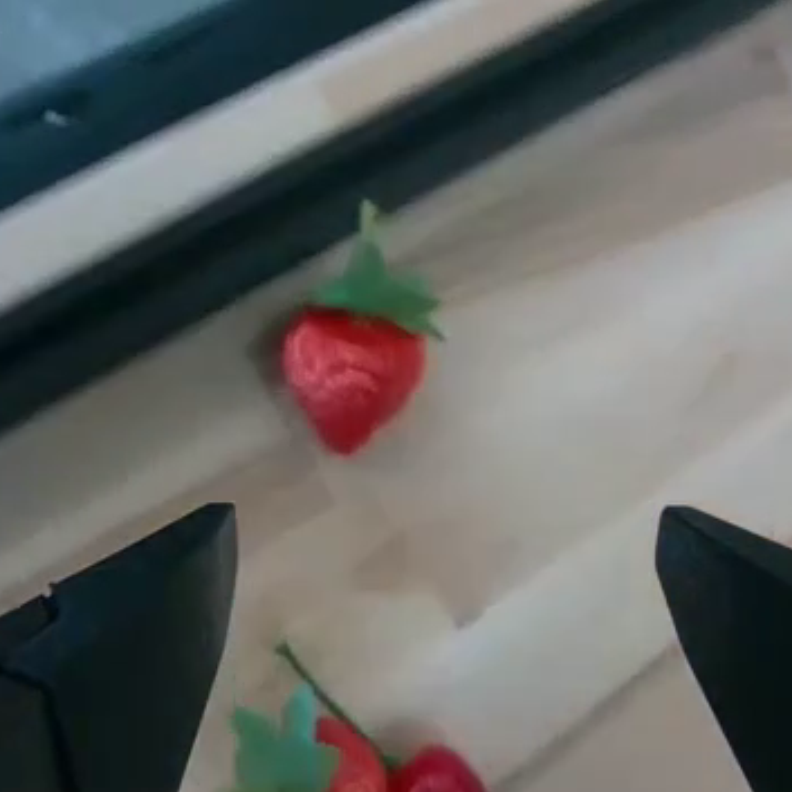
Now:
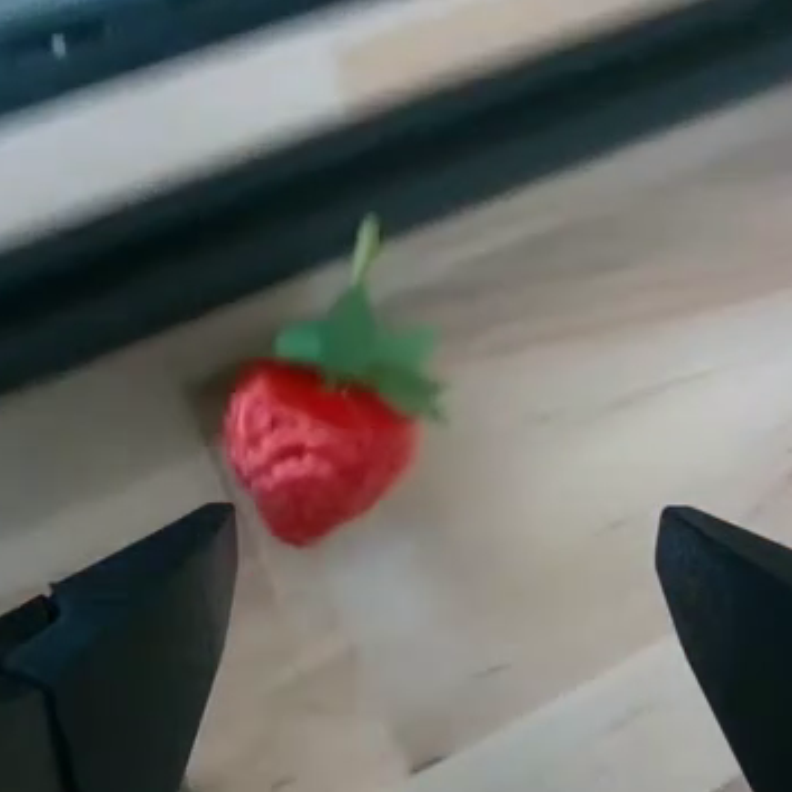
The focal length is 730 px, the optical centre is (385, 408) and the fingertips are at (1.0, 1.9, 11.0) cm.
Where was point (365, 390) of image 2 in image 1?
[384, 319]
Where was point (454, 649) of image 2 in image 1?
[479, 526]
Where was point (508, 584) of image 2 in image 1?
[516, 469]
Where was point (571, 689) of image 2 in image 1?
[578, 549]
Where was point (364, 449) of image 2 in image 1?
[389, 365]
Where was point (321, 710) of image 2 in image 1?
[378, 585]
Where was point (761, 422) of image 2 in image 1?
[694, 321]
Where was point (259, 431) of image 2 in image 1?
[311, 356]
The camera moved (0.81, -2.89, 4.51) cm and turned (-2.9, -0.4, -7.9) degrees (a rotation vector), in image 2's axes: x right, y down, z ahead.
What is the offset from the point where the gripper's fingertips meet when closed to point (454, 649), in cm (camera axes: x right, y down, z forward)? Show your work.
In image 1: (479, 526)
Lens distortion: small
Without the rotation = (479, 526) rotated by (2.9, 0.4, 7.9) degrees = (469, 501)
Parallax in y = 501 - 649 = -148 px
Pixels from centre = 501 - 408 = 93 px
Depth = (focal length · move down - pixels from centre · move ahead) / parallax = (730 · (-2.89) - 93 · 4.51) / (-148) = (-2109.7 - 419.43) / (-148) = -2529.13 / (-148) = 17.1 cm
Right of the camera = (x - centre x) · depth / focal length = (454 - 385) · 17.1 / 730 = 1.6 cm
Down from the camera = (y - centre y) · depth / focal length = (649 - 408) · 17.1 / 730 = 5.6 cm
From the fingertips = (right, down, depth) - fingertips = (1.6, 5.6, 17.1) - (1.0, 1.9, 11.0) = (0.6, 3.7, 6.1) cm
Between the fingers? no
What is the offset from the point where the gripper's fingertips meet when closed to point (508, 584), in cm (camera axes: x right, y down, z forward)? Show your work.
In image 1: (516, 469)
Lens distortion: small
Without the rotation = (516, 469) rotated by (2.9, 0.4, 7.9) degrees = (514, 450)
Parallax in y = 450 - 584 = -134 px
Pixels from centre = 450 - 408 = 42 px
Depth = (focal length · move down - pixels from centre · move ahead) / parallax = (730 · (-2.89) - 42 · 4.51) / (-134) = (-2109.7 - 189.42) / (-134) = -2299.12 / (-134) = 17.2 cm
Right of the camera = (x - centre x) · depth / focal length = (508 - 385) · 17.2 / 730 = 2.9 cm
Down from the camera = (y - centre y) · depth / focal length = (584 - 408) · 17.2 / 730 = 4.1 cm
From the fingertips = (right, down, depth) - fingertips = (2.9, 4.1, 17.2) - (1.0, 1.9, 11.0) = (1.9, 2.2, 6.2) cm
Between the fingers? no
